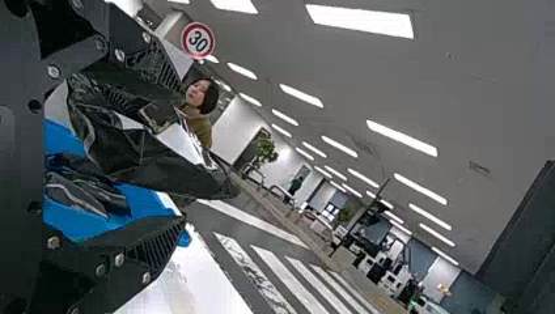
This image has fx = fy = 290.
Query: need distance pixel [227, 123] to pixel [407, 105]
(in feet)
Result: 17.0
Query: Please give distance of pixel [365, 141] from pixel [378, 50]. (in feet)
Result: 10.0
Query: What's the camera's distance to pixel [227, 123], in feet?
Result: 25.5
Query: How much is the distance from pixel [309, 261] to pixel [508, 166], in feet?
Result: 11.9
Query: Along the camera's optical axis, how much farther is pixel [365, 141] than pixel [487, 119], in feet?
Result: 9.9
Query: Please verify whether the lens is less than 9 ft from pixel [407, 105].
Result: no
